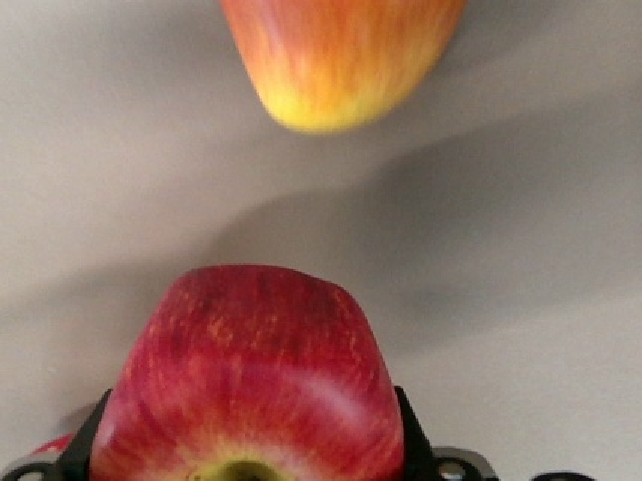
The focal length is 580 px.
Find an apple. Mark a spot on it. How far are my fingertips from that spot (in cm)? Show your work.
Where the fingertips would meet: at (256, 413), depth ≈ 16.4 cm
Apple: at (250, 427), depth ≈ 10.7 cm
Forward = object depth − fingertip depth = 10.7 − 16.4 = -5.7 cm
Right of the fingertips ≈ 0.2 cm
Down from the fingertips ≈ -1.9 cm
Distance = √(forward² + right² + down²) = √((-5.7)² + 0.2² + (-1.9)²) = 6.0 cm
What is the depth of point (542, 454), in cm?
24.5
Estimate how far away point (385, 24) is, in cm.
11.5
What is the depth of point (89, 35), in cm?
16.7
